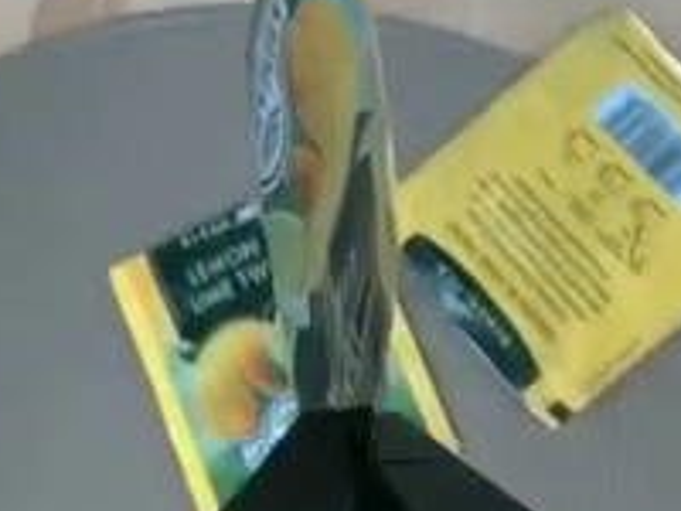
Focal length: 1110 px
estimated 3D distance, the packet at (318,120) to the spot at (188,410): 167 millimeters.
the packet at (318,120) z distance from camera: 118 millimeters.
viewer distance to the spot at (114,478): 278 millimeters.
